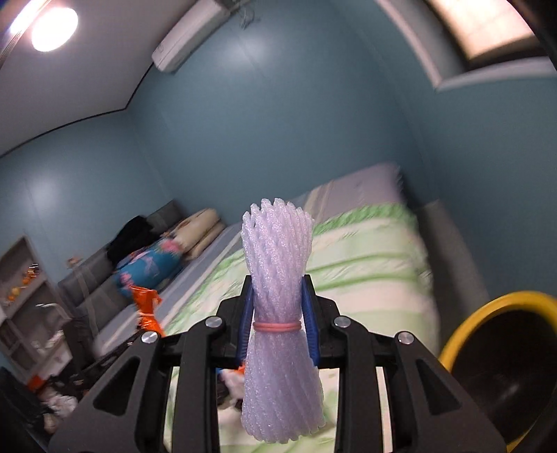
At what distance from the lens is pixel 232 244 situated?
1.630 m

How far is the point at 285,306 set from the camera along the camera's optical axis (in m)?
0.102

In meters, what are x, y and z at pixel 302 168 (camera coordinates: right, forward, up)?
(0.195, 1.726, 0.477)

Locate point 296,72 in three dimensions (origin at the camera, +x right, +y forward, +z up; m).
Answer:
(0.131, 1.318, 1.170)

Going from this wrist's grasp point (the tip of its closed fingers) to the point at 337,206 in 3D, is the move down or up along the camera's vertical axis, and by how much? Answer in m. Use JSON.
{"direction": "up", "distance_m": 0.141}

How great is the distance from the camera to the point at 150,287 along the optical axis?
1.416 metres

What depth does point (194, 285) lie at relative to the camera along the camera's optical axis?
127.7cm

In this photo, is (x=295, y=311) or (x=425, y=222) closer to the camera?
(x=295, y=311)

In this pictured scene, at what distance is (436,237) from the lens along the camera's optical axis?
3.609 ft

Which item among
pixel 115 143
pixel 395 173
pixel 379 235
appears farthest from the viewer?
pixel 115 143

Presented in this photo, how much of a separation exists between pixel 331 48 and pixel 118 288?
2747mm

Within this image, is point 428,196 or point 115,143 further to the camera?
point 115,143

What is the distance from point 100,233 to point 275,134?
2031mm

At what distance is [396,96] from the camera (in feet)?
3.714

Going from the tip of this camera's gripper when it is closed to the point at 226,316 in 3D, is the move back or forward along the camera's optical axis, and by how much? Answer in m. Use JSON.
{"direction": "back", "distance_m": 0.046}

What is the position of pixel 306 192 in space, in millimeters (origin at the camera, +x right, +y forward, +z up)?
(231, 1785, 286)

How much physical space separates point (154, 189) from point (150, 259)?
1.310 metres

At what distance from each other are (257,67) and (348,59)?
0.725 meters

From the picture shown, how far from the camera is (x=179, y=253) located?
5.579 ft

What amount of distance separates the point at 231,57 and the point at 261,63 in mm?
312

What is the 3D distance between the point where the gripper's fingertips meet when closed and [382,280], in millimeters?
403

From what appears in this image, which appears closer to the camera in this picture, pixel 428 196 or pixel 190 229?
pixel 428 196

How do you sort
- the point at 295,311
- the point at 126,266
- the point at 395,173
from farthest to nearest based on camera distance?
1. the point at 126,266
2. the point at 395,173
3. the point at 295,311

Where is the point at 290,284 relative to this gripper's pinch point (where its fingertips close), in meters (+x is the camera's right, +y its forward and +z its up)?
(0.005, -0.021, 0.007)

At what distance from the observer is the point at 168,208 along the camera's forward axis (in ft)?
7.898

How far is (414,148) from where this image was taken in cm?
127.4

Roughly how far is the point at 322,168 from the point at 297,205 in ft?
1.258
